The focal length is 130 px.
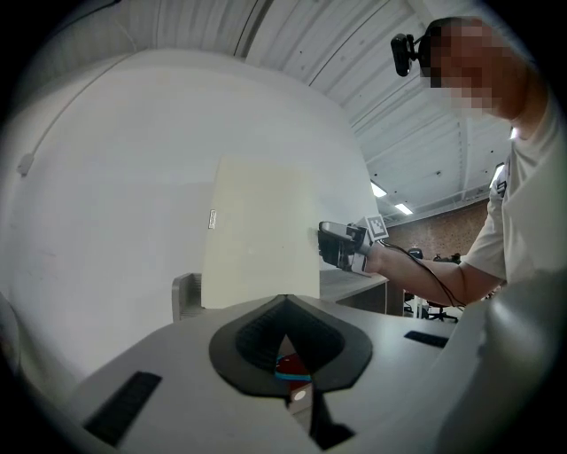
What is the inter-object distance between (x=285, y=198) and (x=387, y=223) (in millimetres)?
6071

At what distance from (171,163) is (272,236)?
366mm

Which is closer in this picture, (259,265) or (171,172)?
(259,265)

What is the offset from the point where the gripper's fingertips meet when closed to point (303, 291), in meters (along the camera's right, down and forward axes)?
(0.034, 0.084, 0.155)

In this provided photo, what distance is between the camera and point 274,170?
30.5 cm

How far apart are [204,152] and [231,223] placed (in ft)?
0.964

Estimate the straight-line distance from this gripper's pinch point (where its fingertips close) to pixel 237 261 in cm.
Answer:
15.3

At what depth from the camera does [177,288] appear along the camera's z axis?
16.8cm

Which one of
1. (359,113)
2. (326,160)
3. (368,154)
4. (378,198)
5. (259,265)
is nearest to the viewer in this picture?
(259,265)

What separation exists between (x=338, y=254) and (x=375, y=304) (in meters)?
0.358

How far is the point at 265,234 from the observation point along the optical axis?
26.3 cm

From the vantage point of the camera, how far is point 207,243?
0.221 meters

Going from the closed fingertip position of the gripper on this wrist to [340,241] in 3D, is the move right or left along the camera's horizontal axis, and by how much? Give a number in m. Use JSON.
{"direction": "right", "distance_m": 0.126}

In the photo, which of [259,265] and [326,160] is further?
[326,160]

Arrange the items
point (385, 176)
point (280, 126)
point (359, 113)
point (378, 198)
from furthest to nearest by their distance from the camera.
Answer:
point (378, 198)
point (385, 176)
point (359, 113)
point (280, 126)

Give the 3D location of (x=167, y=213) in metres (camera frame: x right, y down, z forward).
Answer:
(-0.294, -0.034, 0.277)

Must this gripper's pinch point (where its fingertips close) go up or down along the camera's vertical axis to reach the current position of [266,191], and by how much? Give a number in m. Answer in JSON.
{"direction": "up", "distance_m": 0.129}

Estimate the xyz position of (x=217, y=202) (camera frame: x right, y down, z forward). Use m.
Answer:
(-0.130, -0.047, 0.244)

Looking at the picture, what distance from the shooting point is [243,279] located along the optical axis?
0.748 ft

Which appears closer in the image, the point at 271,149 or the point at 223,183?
the point at 223,183

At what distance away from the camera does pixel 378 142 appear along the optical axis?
4.978ft

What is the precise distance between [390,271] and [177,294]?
18.11 inches

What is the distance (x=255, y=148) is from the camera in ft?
1.457

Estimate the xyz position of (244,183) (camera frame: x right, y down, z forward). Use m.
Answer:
(-0.083, -0.093, 0.272)

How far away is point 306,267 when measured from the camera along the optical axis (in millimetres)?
281

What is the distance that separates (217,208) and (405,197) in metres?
4.619

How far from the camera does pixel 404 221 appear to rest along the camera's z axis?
4.201 metres
